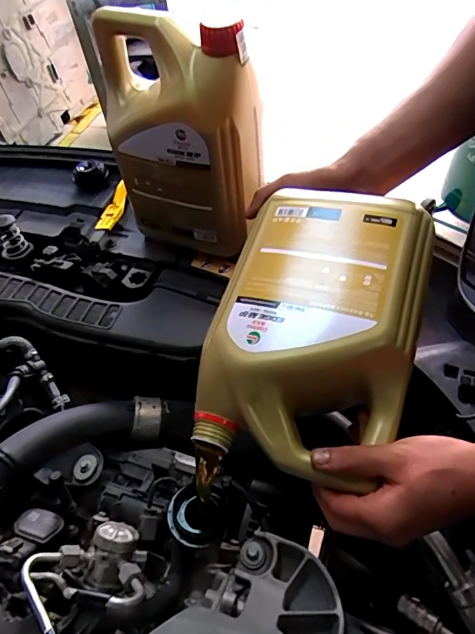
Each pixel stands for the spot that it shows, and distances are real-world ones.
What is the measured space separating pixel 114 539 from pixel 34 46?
2.711 metres

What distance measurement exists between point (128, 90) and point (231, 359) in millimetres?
355

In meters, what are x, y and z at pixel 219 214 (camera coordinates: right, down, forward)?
(-0.023, -0.127, 0.545)

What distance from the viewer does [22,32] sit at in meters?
2.280

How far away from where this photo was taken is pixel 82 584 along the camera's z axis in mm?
430

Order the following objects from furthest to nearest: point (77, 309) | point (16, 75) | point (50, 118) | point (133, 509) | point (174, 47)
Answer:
1. point (50, 118)
2. point (16, 75)
3. point (77, 309)
4. point (133, 509)
5. point (174, 47)

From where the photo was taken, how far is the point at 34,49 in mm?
2346

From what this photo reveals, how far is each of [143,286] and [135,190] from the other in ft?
0.443

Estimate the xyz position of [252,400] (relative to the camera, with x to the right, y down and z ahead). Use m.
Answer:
(0.012, 0.070, 0.367)

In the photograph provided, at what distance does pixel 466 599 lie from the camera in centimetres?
39.8

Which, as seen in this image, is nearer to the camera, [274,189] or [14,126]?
[274,189]

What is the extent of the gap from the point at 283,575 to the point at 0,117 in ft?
8.221

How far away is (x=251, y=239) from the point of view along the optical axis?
452 millimetres

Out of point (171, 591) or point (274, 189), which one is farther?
point (274, 189)

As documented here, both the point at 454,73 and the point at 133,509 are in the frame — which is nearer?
the point at 454,73

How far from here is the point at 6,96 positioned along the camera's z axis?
222.4cm

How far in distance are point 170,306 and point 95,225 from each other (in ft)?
0.643

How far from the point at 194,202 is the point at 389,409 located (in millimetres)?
329

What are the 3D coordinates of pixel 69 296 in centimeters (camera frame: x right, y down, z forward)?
(-23.9, -3.0, 62.4)

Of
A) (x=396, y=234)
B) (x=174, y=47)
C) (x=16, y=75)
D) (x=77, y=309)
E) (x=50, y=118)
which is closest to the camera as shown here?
(x=396, y=234)

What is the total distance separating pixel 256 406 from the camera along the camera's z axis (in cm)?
36.7

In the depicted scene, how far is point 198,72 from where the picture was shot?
0.446 m

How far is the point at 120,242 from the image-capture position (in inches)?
26.55
